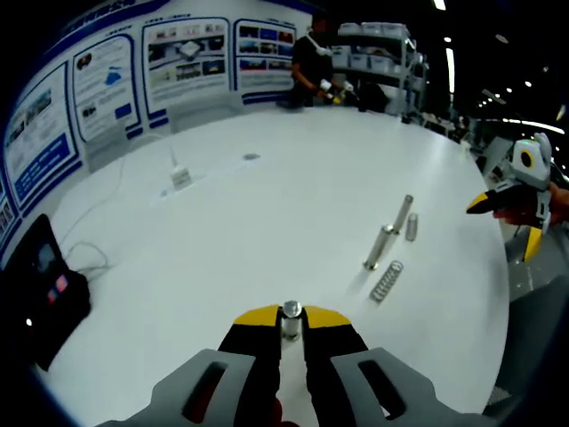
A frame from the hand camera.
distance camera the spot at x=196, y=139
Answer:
58.4 cm, roughly.
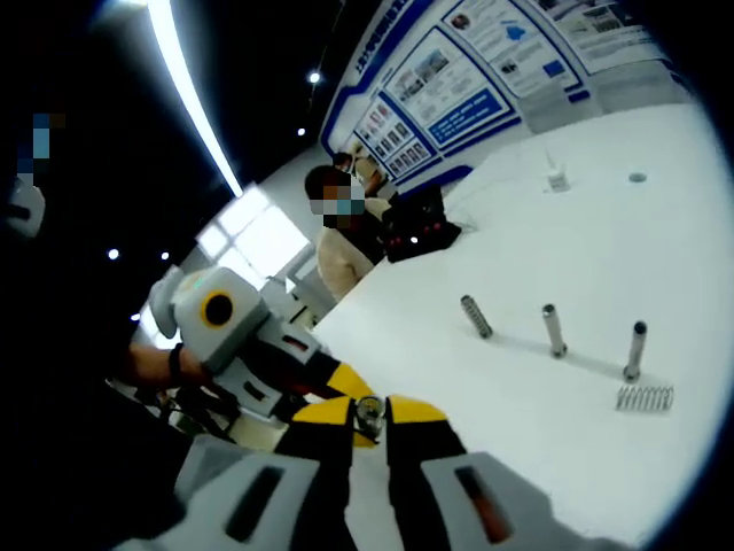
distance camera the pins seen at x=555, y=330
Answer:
14.5 cm, roughly.
